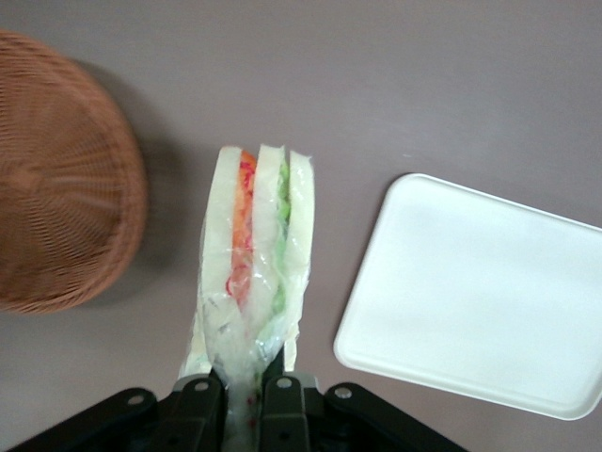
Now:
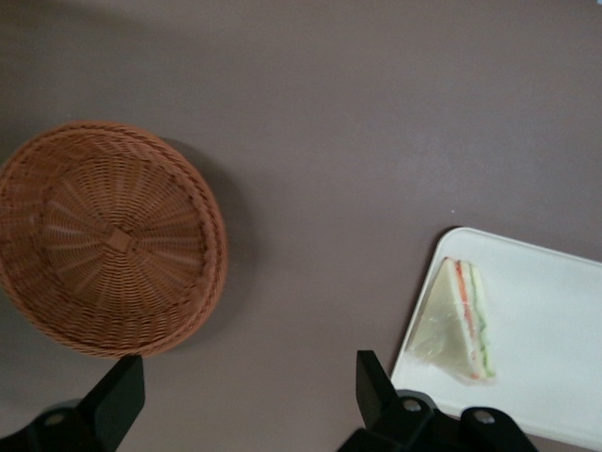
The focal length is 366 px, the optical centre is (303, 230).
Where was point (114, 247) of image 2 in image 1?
[18, 187]
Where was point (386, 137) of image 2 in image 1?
[330, 64]
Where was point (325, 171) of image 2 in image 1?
[261, 104]
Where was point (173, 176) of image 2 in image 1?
[81, 105]
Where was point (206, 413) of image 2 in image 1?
[137, 373]
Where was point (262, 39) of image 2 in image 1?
out of view
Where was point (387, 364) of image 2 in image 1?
[332, 326]
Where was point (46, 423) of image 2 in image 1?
on the gripper
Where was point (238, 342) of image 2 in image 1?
[169, 297]
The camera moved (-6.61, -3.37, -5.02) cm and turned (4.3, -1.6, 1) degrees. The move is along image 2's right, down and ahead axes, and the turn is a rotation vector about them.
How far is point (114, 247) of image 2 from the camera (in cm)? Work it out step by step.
In image 1: (18, 187)
Lens distortion: small
Without the rotation = (18, 187) rotated by (-4.3, 1.6, -1) degrees = (35, 220)
Parallax in x = 35 - 114 = -79 px
Pixels from centre = 35 - 303 = -268 px
Depth = (focal length · move right - pixels from centre · move ahead) / parallax = (366 · (-6.61) - (-268) · (-5.02)) / (-79) = (-2419.26 - 1345.36) / (-79) = -3764.62 / (-79) = 47.7 cm
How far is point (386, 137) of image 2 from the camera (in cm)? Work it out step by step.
In image 1: (330, 64)
Lens distortion: small
Without the rotation = (330, 64) rotated by (-4.3, 1.6, -1) degrees = (337, 95)
Parallax in x = 337 - 386 = -49 px
Pixels from centre = 337 - 303 = 34 px
Depth = (focal length · move right - pixels from centre · move ahead) / parallax = (366 · (-6.61) - 34 · (-5.02)) / (-49) = (-2419.26 - (-170.68)) / (-49) = -2248.58 / (-49) = 45.9 cm
